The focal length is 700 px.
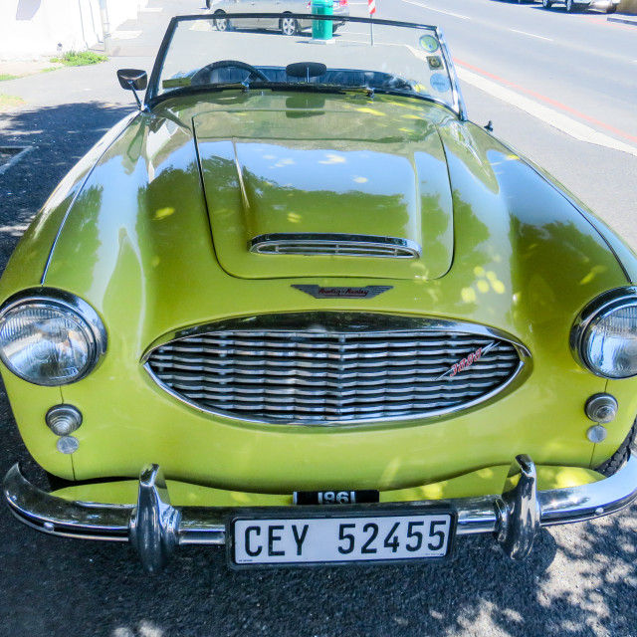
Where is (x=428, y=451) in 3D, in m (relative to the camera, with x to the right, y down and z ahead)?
(0.31, 0.37, 1.97)

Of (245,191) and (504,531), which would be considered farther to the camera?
(245,191)

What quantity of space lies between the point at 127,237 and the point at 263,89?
1640 millimetres

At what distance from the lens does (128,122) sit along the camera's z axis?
128 inches

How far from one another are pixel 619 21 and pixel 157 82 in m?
21.8

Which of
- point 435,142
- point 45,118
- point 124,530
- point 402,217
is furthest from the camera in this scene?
point 45,118

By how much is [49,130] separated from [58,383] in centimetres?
668

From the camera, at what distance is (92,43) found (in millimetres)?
14953

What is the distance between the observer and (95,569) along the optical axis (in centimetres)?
229

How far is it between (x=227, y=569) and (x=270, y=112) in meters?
1.86

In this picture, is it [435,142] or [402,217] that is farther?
[435,142]

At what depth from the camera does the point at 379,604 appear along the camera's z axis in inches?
87.8

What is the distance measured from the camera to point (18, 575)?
7.40ft

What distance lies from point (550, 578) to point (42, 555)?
1708 mm

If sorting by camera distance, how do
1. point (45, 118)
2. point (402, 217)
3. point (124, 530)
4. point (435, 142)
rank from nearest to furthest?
1. point (124, 530)
2. point (402, 217)
3. point (435, 142)
4. point (45, 118)

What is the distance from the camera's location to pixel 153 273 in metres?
1.97

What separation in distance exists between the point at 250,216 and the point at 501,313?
2.61 ft

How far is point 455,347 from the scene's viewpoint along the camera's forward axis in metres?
1.94

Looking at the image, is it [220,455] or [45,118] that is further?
[45,118]

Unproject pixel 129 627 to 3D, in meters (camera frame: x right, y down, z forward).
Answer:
(-0.57, 0.93, 2.10)

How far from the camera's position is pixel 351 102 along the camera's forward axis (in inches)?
129

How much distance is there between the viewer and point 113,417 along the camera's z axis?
191 cm

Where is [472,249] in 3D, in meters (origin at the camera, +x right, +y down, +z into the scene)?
(0.46, -0.21, 2.09)
